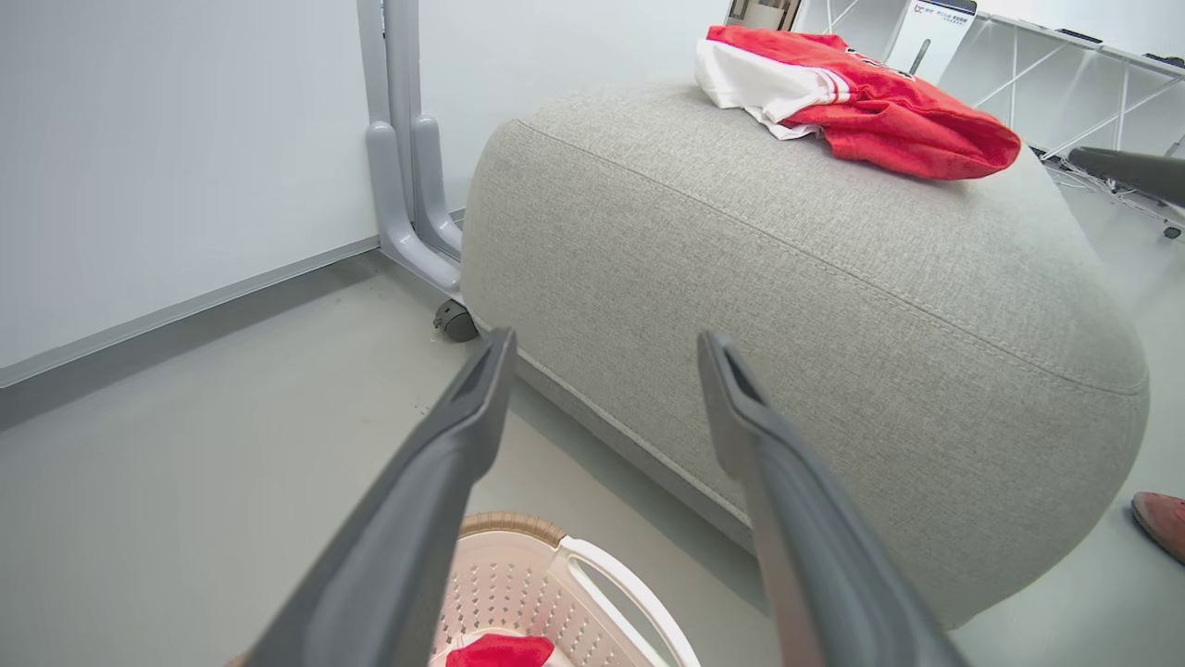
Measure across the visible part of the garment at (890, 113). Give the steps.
True span ≈ 26.2 cm
Edge pixels: (697, 52), (1017, 153)
Span in pixels = √((1017 - 697)² + (153 - 52)²) = 336 px
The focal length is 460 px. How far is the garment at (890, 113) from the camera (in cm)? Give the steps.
Distance from the camera = focal length · true span / span in pixels = 460 · 26.2 / 336 = 35.9 cm
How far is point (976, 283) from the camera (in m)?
0.266
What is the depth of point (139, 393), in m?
0.468
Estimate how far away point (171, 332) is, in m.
0.542
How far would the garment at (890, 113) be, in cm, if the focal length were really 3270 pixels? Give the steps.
Distance from the camera = focal length · true span / span in pixels = 3270 · 26.2 / 336 = 255.0 cm
